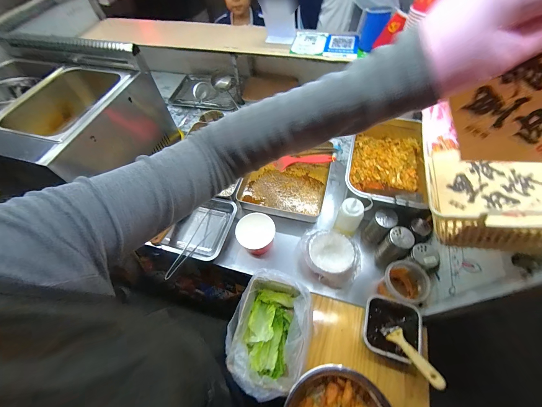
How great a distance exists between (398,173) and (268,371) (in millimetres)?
716

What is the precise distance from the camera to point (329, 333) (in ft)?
2.016

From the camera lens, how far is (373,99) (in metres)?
0.204

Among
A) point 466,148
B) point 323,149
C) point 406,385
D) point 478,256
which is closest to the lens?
point 466,148

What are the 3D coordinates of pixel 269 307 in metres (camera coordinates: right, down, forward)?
(-0.005, 0.299, 0.683)

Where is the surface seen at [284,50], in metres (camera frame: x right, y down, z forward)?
(0.051, -0.590, 0.913)

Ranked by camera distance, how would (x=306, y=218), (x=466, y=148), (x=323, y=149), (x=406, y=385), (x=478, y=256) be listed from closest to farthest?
1. (x=466, y=148)
2. (x=478, y=256)
3. (x=406, y=385)
4. (x=306, y=218)
5. (x=323, y=149)

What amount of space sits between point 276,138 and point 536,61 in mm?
219

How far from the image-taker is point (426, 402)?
1.752 feet

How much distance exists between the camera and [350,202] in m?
0.640

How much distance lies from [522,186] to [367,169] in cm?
51.9

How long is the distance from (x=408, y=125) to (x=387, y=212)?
36.3 cm

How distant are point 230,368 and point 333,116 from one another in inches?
23.44

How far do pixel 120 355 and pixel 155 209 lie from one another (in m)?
0.133

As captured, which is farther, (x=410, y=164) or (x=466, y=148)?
(x=410, y=164)

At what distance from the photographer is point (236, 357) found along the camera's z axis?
22.51 inches

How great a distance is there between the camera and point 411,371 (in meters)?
0.561

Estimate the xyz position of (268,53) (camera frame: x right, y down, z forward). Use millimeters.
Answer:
(-9, -567, 897)

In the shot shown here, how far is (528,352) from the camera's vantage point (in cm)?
138.5

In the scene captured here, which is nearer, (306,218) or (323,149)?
(306,218)

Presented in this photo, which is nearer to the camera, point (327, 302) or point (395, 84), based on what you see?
point (395, 84)

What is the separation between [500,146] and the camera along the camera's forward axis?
0.797ft

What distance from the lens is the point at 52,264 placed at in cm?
18.4
